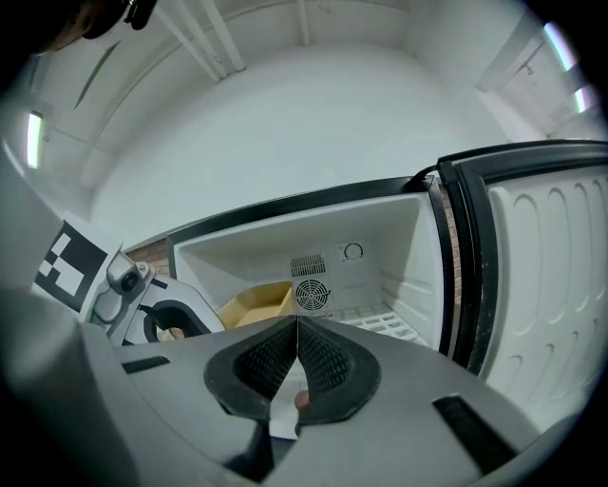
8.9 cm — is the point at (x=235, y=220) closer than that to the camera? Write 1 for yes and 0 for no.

0

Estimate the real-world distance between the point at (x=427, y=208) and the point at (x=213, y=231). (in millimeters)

275 mm.

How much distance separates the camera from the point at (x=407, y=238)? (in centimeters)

18.3 cm.

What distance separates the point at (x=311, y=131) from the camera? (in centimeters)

58.5 cm.

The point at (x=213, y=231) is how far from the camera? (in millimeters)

178 mm.

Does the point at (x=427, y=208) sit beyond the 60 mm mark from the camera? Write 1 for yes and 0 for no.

1

